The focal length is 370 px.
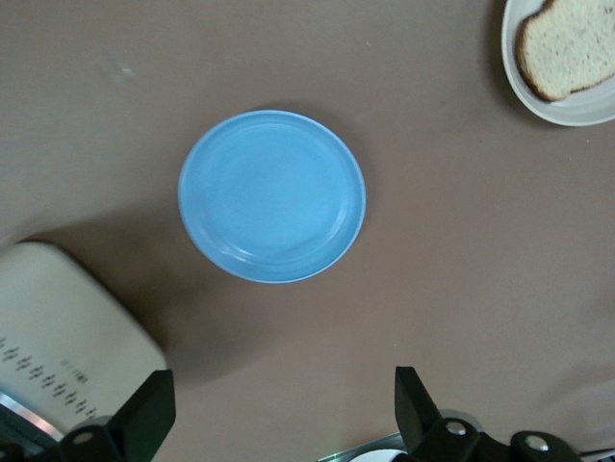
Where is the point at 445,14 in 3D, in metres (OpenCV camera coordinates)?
(0.132, -0.207, 0.355)

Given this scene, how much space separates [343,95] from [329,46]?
0.156 feet

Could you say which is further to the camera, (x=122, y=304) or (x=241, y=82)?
(x=122, y=304)

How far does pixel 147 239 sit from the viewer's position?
1.449 ft

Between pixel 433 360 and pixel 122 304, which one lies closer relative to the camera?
pixel 122 304

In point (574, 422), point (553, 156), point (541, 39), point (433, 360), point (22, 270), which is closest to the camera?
point (541, 39)

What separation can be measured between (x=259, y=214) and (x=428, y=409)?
0.33 m

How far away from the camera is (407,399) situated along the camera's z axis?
12.7 centimetres

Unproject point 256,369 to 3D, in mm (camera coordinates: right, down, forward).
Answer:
(-74, 200, 536)

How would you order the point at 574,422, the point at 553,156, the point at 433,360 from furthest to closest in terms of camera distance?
the point at 574,422
the point at 433,360
the point at 553,156

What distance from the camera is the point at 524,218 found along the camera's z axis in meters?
0.45

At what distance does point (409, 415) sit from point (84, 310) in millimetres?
399

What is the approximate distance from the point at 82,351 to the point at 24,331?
0.06 m

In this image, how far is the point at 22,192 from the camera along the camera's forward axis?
412 mm

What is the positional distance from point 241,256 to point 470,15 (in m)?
0.34

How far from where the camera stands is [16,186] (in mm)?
408

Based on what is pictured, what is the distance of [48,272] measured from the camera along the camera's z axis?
0.40 meters

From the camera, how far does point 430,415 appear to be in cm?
11.3

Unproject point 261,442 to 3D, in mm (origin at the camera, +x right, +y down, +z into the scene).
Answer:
(-76, 346, 604)

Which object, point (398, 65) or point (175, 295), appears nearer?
point (398, 65)

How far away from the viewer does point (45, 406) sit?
0.33 metres

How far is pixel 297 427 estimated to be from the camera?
59.3cm

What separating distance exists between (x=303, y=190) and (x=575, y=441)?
0.66 m
